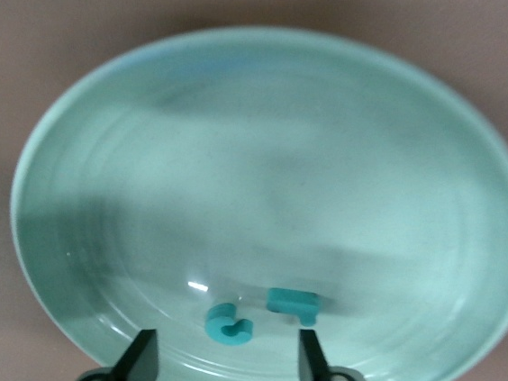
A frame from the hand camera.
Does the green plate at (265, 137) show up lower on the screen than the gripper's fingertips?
No.
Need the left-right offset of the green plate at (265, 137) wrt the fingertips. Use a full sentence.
Compared with the fingertips, the green plate at (265, 137) sits off to the side by 0.6 inches to the right.
